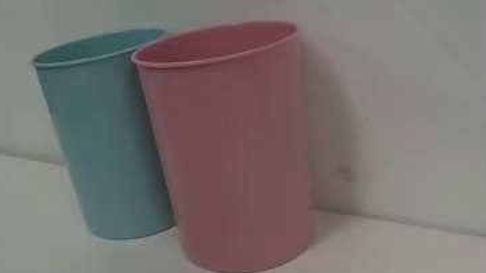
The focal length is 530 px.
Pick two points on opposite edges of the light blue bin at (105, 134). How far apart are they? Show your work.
Physical span ≈ 26.2 cm
Opposite edges: (97, 35), (108, 239)
Span in the image = sqrt((108 - 97)^2 + (239 - 35)^2) = 204 px
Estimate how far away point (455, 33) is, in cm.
46.2
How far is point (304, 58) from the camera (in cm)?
55.8
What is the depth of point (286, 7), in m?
0.55
